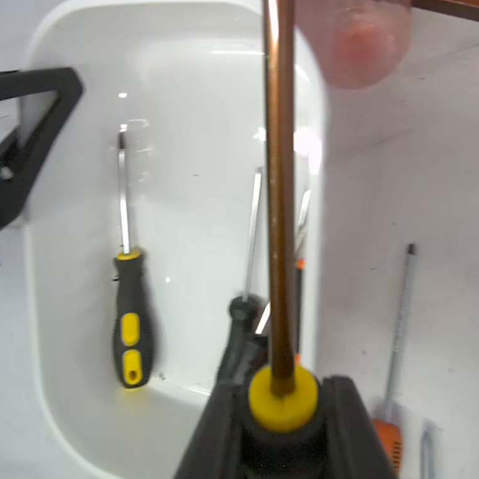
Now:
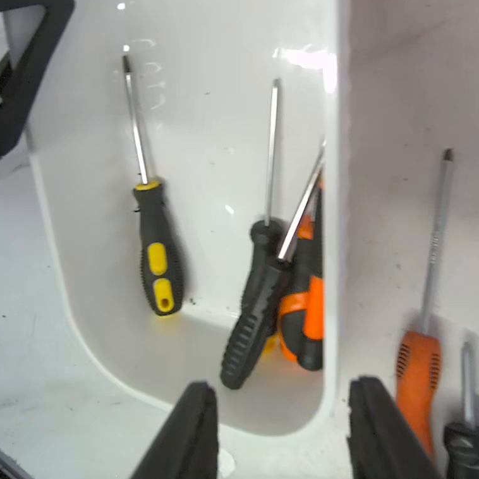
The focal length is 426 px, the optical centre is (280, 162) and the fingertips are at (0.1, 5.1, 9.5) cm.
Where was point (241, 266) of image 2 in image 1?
[217, 341]
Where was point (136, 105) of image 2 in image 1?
[126, 180]
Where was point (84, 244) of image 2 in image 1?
[61, 313]
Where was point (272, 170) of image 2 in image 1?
[252, 250]
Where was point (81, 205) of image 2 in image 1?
[63, 274]
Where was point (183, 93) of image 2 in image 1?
[173, 173]
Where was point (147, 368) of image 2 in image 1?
[111, 445]
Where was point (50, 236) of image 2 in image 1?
[31, 301]
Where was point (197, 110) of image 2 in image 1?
[185, 190]
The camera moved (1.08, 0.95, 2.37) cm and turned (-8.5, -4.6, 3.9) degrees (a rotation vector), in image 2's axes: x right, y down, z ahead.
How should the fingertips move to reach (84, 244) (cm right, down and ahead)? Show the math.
Match in image 1: (61, 313)
Lens distortion: small
Corrected for the turn = (61, 313) rotated by (8.5, 4.6, -3.9) degrees = (118, 253)
Shift in x = 118 − 84 = 34 px
Pixels from centre = 118 − 280 = -162 px
Depth = (focal length × move right − pixels from centre × move ahead) / shift = (426 × 1.08 − (-162) × 2.37) / 34 = (460.08 − (-383.94)) / 34 = 844.02 / 34 = 24.8 cm
Right of the camera ≈ -11.4 cm
Down from the camera ≈ 4.5 cm
From the fingertips = (right, down, depth) − fingertips = (-11.4, 4.5, 24.8) − (0.1, 5.1, 9.5) = (-11.5, -0.6, 15.3) cm
Between the fingers? no
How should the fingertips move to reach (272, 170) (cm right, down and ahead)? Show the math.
Match in image 1: (252, 250)
Lens distortion: small, but non-square pixels can throw off triangulation
Estimated depth ≈ 23.9 cm
Right of the camera = (x − centre x) × depth / focal length = (272 − 280) × 23.9 / 426 = -0.4 cm
Down from the camera = (y − centre y) × depth / focal length = (170 − 162) × 23.9 / 426 = 0.4 cm
From the fingertips = (right, down, depth) − fingertips = (-0.4, 0.4, 23.9) − (0.1, 5.1, 9.5) = (-0.5, -4.7, 14.4) cm
Between the fingers? no
